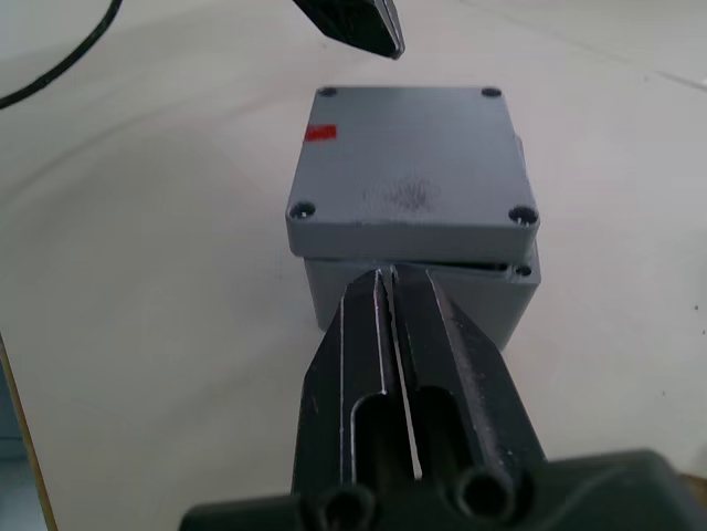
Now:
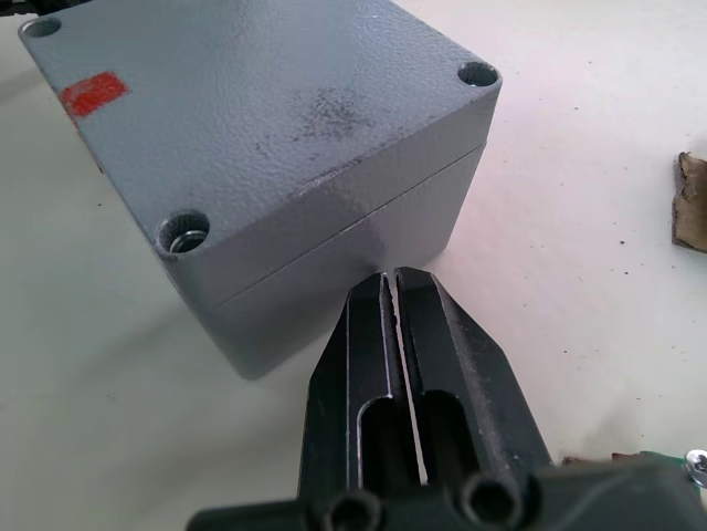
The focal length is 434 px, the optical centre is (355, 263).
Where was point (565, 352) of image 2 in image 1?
[628, 401]
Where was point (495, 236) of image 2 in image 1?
[562, 311]
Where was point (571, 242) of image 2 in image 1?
[621, 315]
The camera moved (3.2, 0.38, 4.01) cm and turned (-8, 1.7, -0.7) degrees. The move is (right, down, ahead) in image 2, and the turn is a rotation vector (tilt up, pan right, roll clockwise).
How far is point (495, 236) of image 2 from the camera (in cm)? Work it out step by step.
Match in image 1: (562, 311)
Lens distortion: small
Without the rotation = (562, 311) rotated by (8, -1.7, 0.7) degrees = (545, 252)
Disparity in x = 545 - 495 = 50 px
Pixels from centre = 545 - 355 = 190 px
Depth = (focal length × move right - pixels from centre × move ahead) / disparity = (434 × 3.2 - 190 × 4.01) / 50 = (1388.8 - 761.9) / 50 = 626.9 / 50 = 12.5 cm
